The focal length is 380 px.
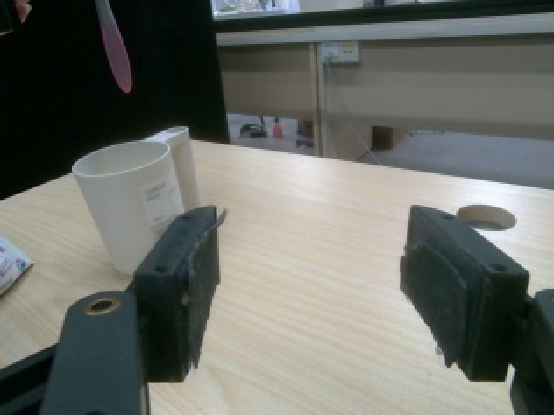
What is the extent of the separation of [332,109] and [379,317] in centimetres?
161.8

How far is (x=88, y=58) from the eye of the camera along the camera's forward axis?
4.309 ft

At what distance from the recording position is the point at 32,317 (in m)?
0.291

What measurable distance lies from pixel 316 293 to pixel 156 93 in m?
1.405

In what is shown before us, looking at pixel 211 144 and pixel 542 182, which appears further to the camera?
pixel 542 182

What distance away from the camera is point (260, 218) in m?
0.395

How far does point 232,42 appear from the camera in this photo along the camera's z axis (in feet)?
5.843

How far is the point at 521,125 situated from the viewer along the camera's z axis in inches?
53.79

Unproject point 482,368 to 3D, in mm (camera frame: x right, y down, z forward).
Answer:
(40, 32, 74)

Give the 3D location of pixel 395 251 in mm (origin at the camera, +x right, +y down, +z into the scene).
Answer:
(100, 37, 321)

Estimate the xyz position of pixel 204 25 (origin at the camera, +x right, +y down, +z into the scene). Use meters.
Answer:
(-0.245, -0.617, 1.286)

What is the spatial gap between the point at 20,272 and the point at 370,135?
2.135m

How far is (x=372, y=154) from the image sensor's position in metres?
2.296

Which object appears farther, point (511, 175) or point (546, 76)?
point (511, 175)

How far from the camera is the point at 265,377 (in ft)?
0.736

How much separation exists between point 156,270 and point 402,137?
2.583 meters

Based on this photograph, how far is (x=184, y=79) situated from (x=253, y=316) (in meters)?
1.270

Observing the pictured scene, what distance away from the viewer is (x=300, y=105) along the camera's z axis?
5.959ft

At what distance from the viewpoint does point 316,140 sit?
6.015 feet

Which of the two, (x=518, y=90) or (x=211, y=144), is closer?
(x=211, y=144)

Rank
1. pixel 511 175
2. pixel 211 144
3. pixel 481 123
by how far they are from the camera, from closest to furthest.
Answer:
pixel 211 144 → pixel 481 123 → pixel 511 175

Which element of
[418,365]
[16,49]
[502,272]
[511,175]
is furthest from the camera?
[511,175]

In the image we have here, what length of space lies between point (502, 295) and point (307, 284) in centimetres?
23.0
